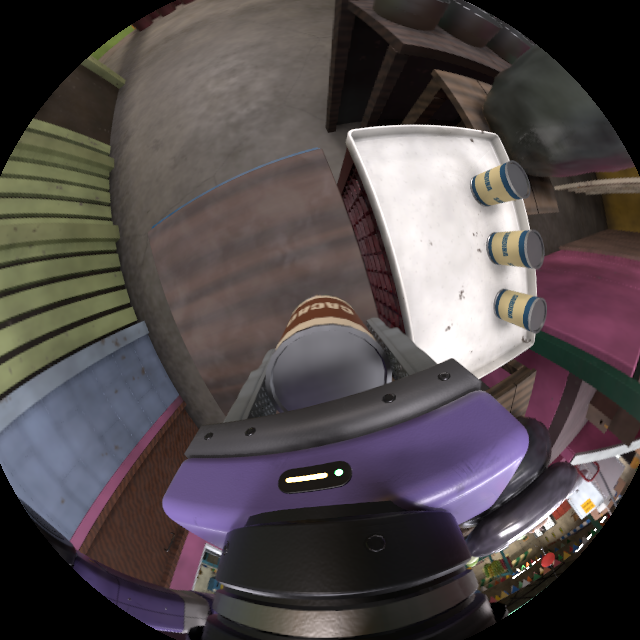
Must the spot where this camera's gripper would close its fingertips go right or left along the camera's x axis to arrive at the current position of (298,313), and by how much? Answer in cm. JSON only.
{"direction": "left", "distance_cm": 2.3}

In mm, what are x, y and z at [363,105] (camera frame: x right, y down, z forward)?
(239, -1180, 715)

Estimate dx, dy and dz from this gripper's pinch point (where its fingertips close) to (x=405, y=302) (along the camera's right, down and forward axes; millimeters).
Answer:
(104, -45, 69)

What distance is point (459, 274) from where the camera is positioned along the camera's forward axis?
0.27 m

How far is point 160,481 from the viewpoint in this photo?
32.13 inches

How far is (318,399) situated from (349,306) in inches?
4.03

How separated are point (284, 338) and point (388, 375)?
69 millimetres

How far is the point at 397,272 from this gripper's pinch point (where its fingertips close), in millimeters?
137

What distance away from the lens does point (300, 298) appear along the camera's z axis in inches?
10.54

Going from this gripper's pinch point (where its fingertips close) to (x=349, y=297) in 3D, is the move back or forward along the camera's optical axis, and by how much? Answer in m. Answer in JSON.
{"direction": "forward", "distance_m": 0.084}

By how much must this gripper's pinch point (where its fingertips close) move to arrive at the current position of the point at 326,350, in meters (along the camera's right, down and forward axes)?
(-0.001, -0.005, -0.062)

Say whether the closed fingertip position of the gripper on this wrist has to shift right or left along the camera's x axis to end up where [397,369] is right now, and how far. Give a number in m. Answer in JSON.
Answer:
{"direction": "right", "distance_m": 0.038}

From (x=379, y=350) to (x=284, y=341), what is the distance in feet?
0.18

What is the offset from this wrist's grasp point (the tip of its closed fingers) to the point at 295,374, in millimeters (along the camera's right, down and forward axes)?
(-20, 10, -58)

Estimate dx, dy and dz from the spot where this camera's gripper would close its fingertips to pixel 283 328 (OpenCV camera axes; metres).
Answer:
(-0.053, -0.012, 0.094)

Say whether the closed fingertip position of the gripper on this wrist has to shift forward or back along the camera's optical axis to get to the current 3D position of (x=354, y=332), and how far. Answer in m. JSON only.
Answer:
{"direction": "back", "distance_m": 0.068}

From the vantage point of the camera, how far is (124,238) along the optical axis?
103.1 centimetres

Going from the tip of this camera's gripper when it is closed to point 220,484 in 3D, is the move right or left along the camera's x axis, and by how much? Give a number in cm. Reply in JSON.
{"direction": "left", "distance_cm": 3.4}

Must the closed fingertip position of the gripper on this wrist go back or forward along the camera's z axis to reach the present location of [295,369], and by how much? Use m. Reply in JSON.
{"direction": "back", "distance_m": 0.058}

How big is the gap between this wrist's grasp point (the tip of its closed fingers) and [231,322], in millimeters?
157
